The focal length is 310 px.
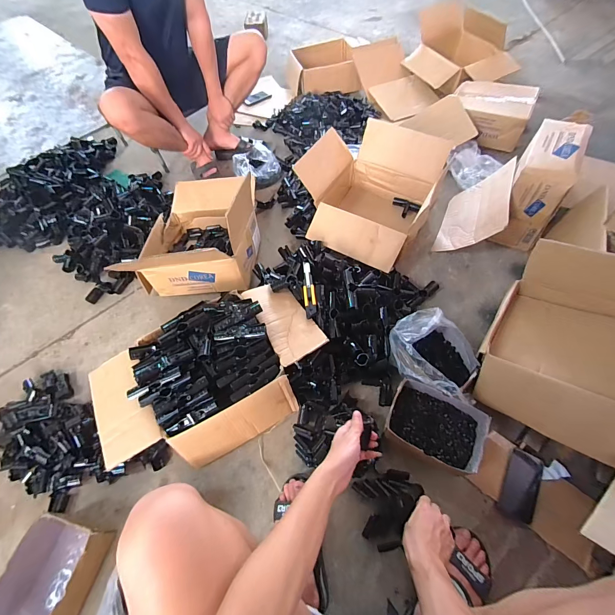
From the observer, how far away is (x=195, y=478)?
30.84 inches

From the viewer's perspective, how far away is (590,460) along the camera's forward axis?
0.66 metres

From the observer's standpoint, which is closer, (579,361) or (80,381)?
(579,361)

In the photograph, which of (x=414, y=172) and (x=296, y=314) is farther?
(x=414, y=172)

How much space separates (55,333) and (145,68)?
948 mm

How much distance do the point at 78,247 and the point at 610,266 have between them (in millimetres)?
1629

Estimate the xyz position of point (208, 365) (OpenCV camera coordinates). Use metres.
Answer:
(-0.241, 0.142, 0.768)

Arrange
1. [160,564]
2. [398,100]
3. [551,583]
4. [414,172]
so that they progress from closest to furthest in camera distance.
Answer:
1. [160,564]
2. [551,583]
3. [414,172]
4. [398,100]

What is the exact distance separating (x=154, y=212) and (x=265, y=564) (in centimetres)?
118.1

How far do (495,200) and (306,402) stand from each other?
2.915 feet

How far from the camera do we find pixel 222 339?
78.6 centimetres

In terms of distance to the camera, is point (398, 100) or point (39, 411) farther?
point (398, 100)

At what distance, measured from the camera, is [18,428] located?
83.6 cm

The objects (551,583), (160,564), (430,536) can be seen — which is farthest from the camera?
(551,583)

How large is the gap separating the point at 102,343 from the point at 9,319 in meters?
0.38

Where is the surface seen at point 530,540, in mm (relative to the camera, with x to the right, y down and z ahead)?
(475, 497, 669)

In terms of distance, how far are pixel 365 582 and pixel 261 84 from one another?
7.442 ft

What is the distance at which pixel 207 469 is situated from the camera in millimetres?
790

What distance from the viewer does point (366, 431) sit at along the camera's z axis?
2.002 ft

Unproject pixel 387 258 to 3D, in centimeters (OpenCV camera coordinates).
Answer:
(25.3, -15.6, 99.0)

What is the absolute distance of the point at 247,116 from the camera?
1.69m

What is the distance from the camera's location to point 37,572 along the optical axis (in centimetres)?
69.1

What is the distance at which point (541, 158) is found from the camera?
37.18 inches
